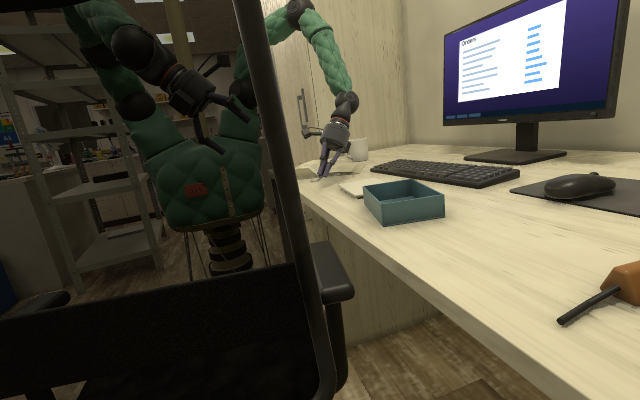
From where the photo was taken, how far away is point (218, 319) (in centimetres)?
40.0

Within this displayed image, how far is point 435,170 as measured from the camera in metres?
0.830

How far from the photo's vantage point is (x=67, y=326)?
0.373 m

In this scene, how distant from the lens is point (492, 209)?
21.29 inches

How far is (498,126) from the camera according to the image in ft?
3.891

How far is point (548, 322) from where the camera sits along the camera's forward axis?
260 mm

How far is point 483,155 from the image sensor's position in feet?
3.270

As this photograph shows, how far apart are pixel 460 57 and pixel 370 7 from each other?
73.5 centimetres

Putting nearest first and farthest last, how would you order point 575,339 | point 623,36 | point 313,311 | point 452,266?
point 575,339 < point 452,266 < point 313,311 < point 623,36

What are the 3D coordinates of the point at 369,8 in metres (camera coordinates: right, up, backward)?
(0.248, 0.958, -1.547)

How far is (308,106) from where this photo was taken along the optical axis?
162.3 cm

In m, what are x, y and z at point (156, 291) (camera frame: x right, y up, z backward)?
(-0.201, -0.112, -0.380)

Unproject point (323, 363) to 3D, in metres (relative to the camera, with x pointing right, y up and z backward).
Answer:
(0.005, -0.237, -0.448)

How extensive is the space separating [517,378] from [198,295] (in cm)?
117.5

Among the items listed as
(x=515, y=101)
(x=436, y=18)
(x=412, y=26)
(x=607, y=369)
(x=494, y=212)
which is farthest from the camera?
(x=412, y=26)

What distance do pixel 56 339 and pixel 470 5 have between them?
152.6 centimetres

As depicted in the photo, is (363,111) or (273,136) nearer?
(273,136)

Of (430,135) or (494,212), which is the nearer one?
(494,212)

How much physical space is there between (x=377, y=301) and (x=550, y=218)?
3.094 feet

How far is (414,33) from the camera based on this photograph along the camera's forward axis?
1.538 metres

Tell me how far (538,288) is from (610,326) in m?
0.063

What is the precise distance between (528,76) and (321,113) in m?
0.937

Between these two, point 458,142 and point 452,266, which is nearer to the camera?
point 452,266
